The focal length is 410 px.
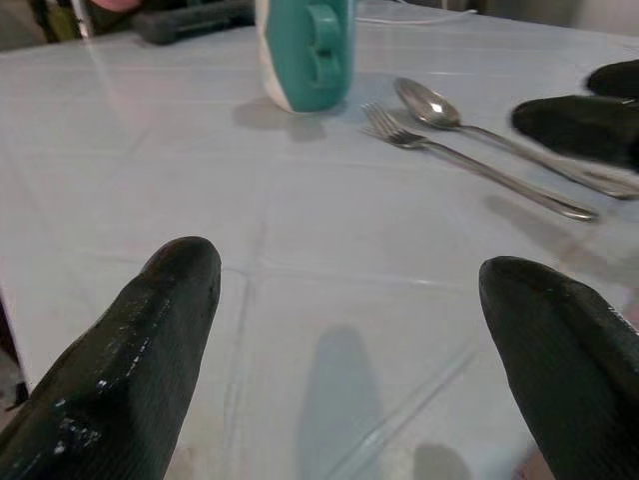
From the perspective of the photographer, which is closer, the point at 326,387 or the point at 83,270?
the point at 326,387

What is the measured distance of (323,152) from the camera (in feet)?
0.922

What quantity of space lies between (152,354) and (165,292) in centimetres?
1.2

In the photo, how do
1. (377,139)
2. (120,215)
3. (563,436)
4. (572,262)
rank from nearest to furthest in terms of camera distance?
(563,436)
(572,262)
(120,215)
(377,139)

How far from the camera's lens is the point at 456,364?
0.148m

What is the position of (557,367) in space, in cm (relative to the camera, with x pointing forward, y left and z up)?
(6.9, -4.1, -2.2)

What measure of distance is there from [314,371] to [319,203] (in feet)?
0.359

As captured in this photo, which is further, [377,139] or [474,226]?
[377,139]

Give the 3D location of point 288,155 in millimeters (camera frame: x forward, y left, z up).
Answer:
(280, 24, 58)

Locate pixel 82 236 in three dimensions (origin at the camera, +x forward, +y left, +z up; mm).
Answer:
(214, 129, 1)

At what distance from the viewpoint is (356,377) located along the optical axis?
145 millimetres

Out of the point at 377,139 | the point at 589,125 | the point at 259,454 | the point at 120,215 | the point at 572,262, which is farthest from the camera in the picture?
the point at 377,139

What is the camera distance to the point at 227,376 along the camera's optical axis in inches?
5.70

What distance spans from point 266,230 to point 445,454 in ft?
0.435

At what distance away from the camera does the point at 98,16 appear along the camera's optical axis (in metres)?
0.596

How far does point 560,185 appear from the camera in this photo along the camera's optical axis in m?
0.241

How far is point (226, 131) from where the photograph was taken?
315 millimetres

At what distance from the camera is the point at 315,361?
15.0cm

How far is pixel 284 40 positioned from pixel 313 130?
0.066 metres

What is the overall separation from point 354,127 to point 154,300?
26.6 centimetres

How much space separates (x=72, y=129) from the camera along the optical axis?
33.1 centimetres

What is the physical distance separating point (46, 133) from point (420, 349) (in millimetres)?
341
